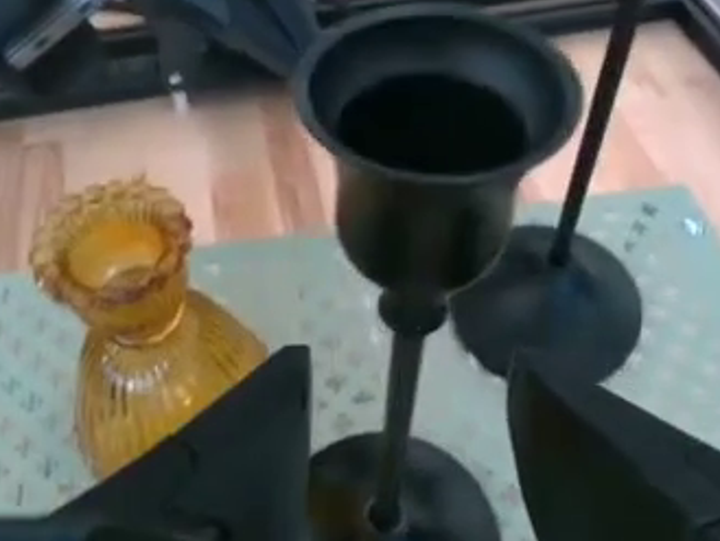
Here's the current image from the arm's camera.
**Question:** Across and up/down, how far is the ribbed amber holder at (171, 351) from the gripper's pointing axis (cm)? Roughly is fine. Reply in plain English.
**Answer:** The sideways and vertical offset from the gripper's axis to the ribbed amber holder at (171, 351) is 6cm to the left and 4cm down.

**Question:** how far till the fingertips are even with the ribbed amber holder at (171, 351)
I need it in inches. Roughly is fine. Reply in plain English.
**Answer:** Counting only the direction the gripper points, the ribbed amber holder at (171, 351) is ahead of the jaw tips by 3in.

